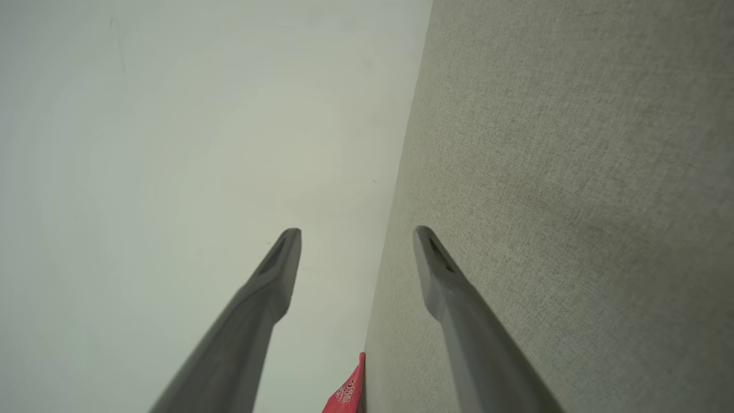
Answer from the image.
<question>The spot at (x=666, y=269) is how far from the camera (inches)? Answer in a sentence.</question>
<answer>The spot at (x=666, y=269) appears at a camera distance of 4.2 in.</answer>
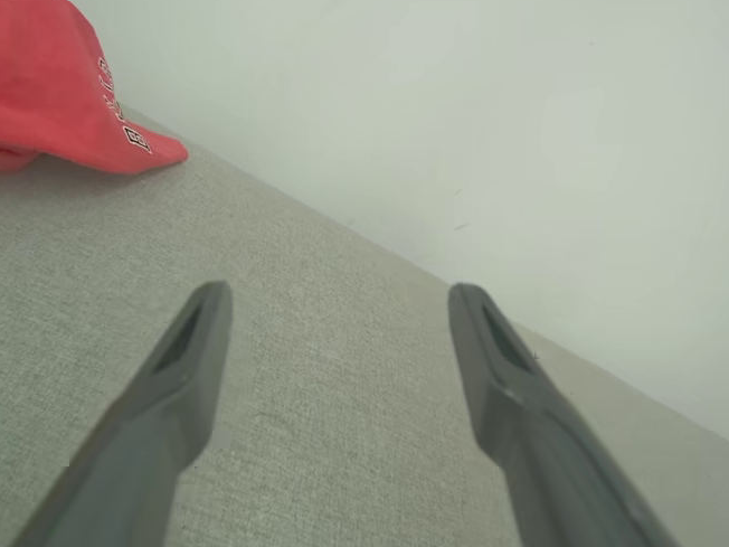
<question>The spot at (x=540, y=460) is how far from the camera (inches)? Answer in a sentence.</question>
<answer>The spot at (x=540, y=460) appears at a camera distance of 3.0 in.</answer>
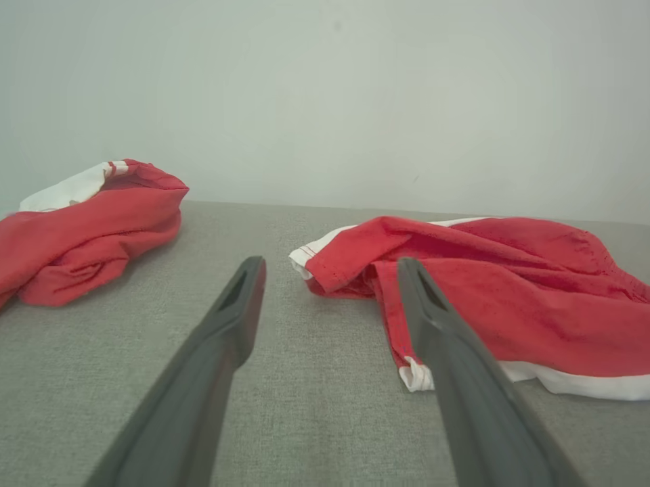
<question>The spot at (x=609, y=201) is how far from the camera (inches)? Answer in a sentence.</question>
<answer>The spot at (x=609, y=201) appears at a camera distance of 28.7 in.</answer>
